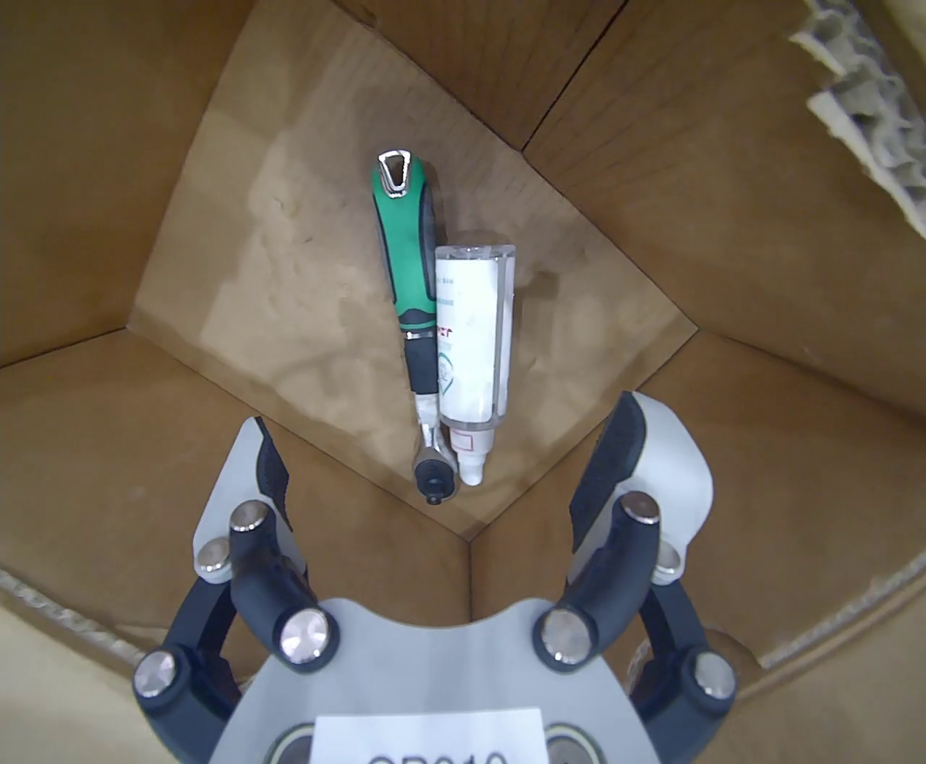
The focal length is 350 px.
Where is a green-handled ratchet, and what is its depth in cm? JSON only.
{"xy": [403, 202], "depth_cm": 15.9}
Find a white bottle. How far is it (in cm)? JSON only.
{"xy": [474, 277], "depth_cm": 15.9}
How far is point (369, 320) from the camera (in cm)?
20.6
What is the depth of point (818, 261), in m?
0.08
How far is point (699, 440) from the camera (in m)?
0.16
